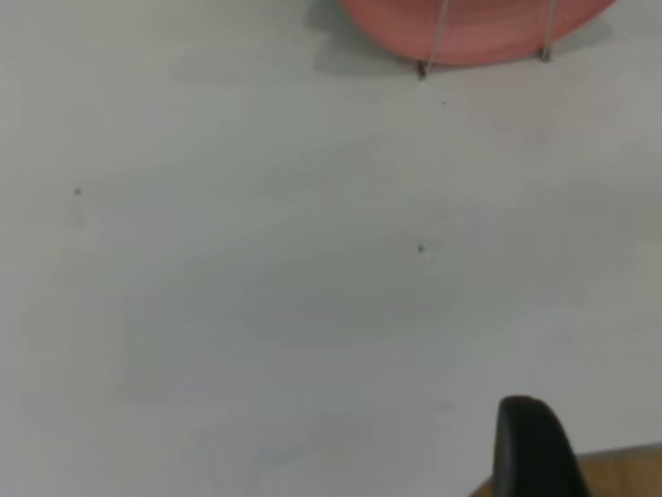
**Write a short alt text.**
A mostly bare pale surface with part of a reddish-pink rounded object at the top and a dark gripper finger at the bottom.

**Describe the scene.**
A pale, whitish surface with a few small dark spots fills most of the view. Part of a reddish-pink rounded object, with two thin light lines running over it, shows at the top edge. A dark gripper finger and a patch of brown, wood-like surface are at the lower right.

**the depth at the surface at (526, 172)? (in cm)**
approx. 47.8 cm

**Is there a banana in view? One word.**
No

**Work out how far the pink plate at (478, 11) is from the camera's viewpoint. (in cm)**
approx. 50.2 cm

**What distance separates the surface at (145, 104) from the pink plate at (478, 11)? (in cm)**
approx. 22.4 cm

